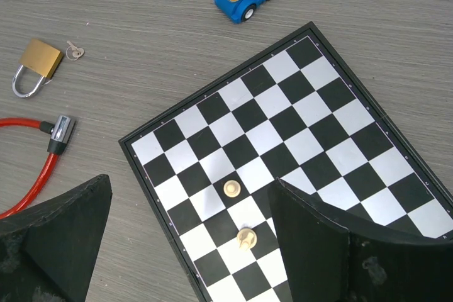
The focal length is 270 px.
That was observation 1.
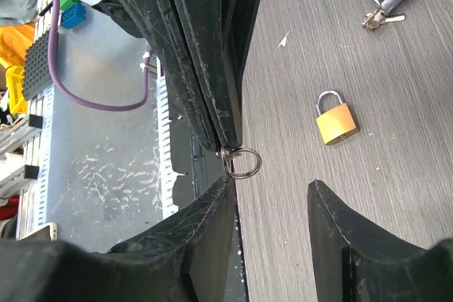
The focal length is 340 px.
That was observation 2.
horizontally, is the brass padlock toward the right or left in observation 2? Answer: right
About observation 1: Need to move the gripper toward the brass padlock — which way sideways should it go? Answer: left
